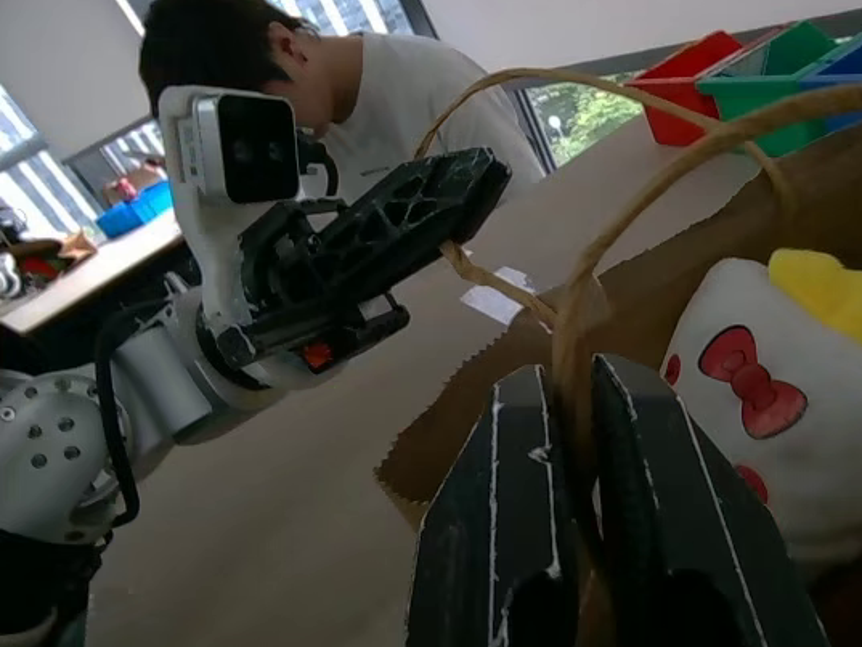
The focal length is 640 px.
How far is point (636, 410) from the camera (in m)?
0.076
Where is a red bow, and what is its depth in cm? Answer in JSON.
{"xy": [772, 403], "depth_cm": 17.5}
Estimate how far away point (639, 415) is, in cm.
7.5
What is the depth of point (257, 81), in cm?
82.8
